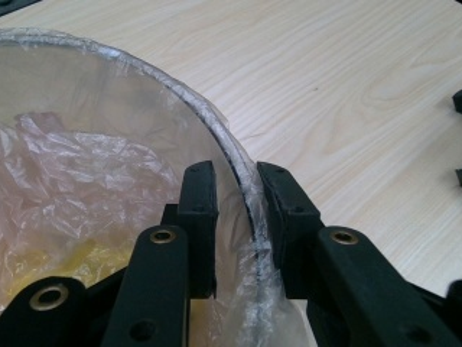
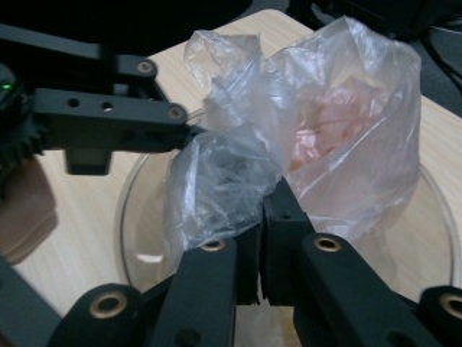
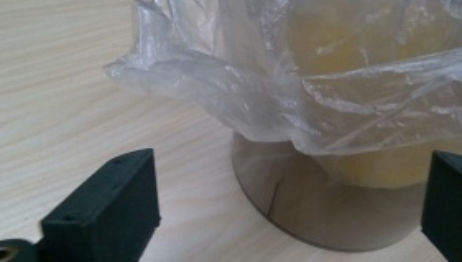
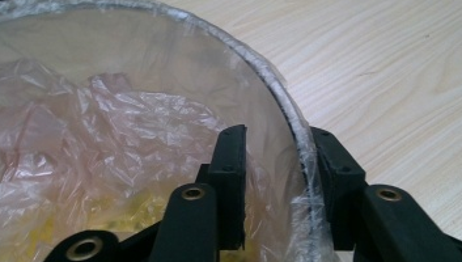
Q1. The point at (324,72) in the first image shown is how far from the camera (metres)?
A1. approx. 0.331m

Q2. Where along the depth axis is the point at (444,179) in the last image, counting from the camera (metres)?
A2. approx. 0.222m

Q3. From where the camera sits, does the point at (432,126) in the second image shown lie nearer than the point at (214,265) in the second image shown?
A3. no

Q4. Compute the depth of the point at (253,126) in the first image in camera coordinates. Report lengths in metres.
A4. approx. 0.290m

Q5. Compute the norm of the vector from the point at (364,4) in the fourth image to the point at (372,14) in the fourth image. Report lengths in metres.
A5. approx. 0.017m

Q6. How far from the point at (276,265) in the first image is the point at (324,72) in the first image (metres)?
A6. approx. 0.294m

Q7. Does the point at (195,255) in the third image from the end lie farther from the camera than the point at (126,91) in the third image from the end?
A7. no

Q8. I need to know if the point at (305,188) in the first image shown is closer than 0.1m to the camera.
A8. no

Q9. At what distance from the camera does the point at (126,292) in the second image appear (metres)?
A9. approx. 0.060m

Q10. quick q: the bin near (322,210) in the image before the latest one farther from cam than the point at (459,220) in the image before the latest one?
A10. yes

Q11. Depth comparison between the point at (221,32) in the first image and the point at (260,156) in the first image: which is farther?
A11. the point at (221,32) in the first image

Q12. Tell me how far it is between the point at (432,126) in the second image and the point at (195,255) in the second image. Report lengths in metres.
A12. approx. 0.435m

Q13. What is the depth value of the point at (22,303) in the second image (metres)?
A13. approx. 0.071m

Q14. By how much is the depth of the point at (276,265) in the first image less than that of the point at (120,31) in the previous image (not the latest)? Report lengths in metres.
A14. 0.247m

